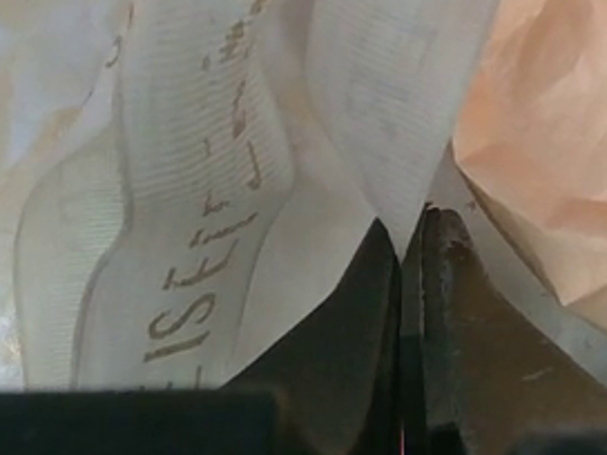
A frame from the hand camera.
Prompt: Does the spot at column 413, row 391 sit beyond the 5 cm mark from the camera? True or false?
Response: True

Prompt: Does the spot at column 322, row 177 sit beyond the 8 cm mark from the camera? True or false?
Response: True

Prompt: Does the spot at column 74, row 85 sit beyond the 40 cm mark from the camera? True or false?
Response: False

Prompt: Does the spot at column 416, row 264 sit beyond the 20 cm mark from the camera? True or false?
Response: False

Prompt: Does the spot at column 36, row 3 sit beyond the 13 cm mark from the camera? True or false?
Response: True

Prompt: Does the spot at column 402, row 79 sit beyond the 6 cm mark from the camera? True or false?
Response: True

